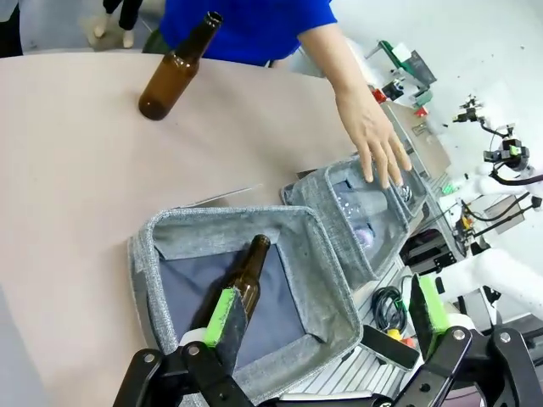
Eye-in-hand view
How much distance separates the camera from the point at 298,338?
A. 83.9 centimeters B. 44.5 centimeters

B

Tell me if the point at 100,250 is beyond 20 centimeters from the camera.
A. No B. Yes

B

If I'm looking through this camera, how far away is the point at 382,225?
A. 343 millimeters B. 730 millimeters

B

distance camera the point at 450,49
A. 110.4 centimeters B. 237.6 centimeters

B

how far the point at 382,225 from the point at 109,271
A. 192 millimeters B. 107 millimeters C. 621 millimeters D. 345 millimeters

C

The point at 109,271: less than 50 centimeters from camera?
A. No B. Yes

B

